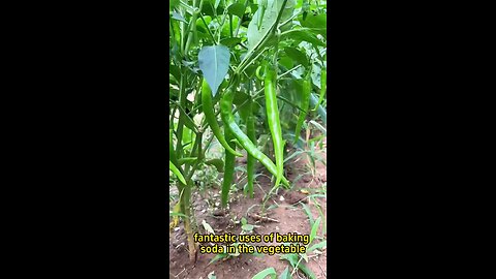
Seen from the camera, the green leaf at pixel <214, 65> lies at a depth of seventy-seven centimetres.
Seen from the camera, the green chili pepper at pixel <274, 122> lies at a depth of eighty-nine centimetres.
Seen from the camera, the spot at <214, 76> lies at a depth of seventy-six centimetres.
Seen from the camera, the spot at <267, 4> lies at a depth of eighty-four centimetres.
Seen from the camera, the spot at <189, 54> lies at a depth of eighty-eight centimetres.
